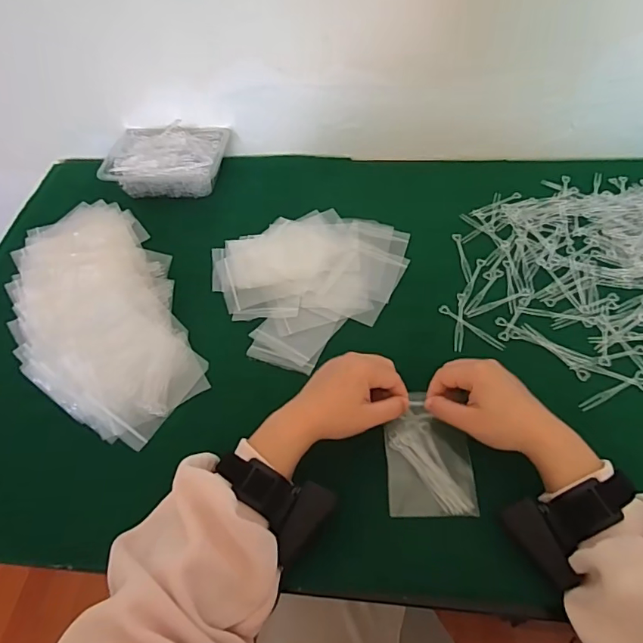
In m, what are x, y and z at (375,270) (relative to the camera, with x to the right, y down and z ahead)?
(0.069, -0.065, 0.614)

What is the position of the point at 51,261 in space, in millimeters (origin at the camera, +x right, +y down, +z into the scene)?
(-322, -72, 575)

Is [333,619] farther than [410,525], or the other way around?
[333,619]

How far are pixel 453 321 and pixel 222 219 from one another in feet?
1.163

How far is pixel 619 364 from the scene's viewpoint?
20.40 inches

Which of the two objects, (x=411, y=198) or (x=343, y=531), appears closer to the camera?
(x=343, y=531)

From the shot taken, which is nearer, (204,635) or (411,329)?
(204,635)

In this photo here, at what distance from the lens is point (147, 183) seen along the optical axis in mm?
708

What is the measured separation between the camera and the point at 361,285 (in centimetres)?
60.0

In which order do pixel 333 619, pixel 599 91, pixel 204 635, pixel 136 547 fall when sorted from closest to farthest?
pixel 204 635
pixel 136 547
pixel 333 619
pixel 599 91

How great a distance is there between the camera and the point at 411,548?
48.4 cm

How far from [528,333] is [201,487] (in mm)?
386

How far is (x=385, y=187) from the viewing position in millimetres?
698

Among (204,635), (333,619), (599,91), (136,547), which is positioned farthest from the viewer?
(599,91)

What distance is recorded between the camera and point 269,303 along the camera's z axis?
0.596 meters

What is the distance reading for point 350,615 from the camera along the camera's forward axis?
1.775ft

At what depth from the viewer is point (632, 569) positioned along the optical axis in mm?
332

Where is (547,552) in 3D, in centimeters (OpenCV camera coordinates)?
(18.0, 18.5, 38.5)

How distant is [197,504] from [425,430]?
0.224 m

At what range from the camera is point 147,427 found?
50.4cm

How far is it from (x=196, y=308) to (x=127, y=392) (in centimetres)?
13.4

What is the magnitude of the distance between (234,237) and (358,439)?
0.328 metres

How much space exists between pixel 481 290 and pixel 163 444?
405 millimetres
